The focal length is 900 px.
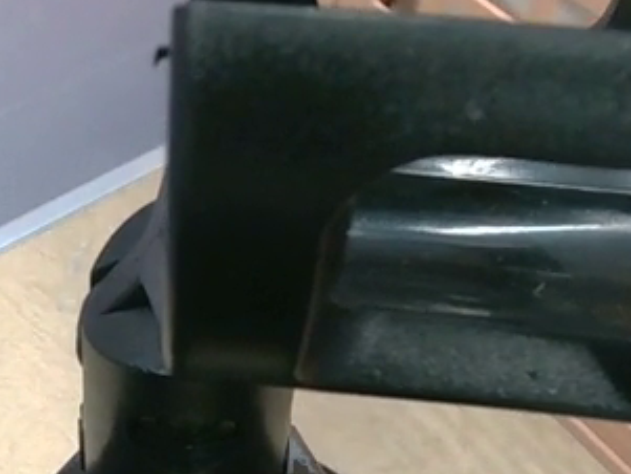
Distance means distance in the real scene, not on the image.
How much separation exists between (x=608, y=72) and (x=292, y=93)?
0.070 feet

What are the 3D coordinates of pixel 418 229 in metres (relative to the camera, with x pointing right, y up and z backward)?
(0.011, 0.001, -0.099)

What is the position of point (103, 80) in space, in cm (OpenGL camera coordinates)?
(-7.0, 5.1, -29.7)

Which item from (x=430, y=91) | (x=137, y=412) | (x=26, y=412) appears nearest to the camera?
(x=430, y=91)

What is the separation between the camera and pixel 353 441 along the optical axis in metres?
0.251

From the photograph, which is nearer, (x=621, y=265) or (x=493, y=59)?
(x=493, y=59)

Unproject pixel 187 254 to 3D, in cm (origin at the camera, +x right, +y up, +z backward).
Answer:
(-1.0, -0.1, -7.1)

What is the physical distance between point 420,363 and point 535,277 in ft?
0.064

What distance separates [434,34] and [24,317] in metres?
0.227

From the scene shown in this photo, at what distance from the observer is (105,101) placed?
0.304 metres

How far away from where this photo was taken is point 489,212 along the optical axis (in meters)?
0.101

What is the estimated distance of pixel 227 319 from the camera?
76 mm

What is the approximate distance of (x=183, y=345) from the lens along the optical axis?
7.8 centimetres

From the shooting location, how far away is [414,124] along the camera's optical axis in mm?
64

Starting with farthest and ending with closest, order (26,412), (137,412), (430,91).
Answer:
(26,412) > (137,412) > (430,91)

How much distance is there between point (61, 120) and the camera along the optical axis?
297mm

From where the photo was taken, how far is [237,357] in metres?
0.079

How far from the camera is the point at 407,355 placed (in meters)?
0.085

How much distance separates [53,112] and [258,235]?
24.1 centimetres

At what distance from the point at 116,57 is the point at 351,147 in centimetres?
24.5

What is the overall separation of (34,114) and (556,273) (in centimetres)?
22.7

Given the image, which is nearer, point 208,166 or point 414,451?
point 208,166

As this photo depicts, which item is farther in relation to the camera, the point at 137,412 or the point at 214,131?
the point at 137,412
